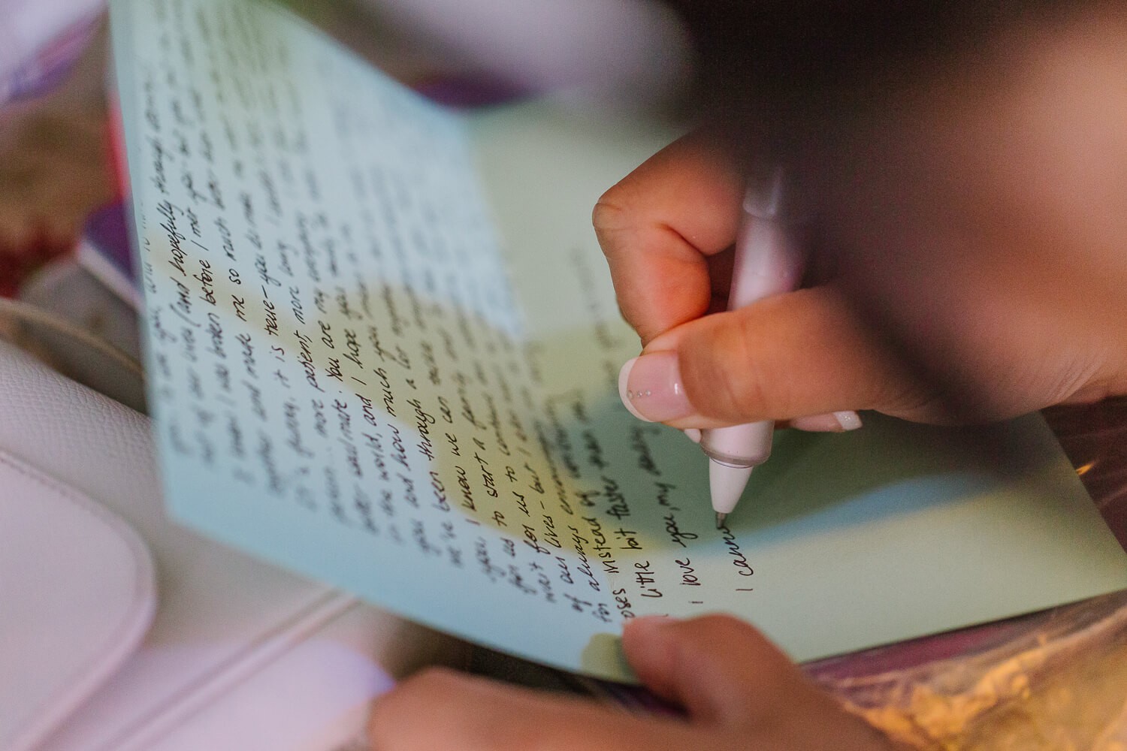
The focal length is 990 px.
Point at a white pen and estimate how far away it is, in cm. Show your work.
Pixel: (754, 283)
Edges: (720, 526), (778, 168)
Apparent size = sqrt((778 - 720)**2 + (526 - 168)**2) = 363 px
Real size ~ 6.0 cm
Depth = focal length * real size / apparent size = 990 * 6.0 / 363 = 16.4 cm
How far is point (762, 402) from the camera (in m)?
0.160
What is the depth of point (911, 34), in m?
0.163
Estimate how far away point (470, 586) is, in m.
0.141
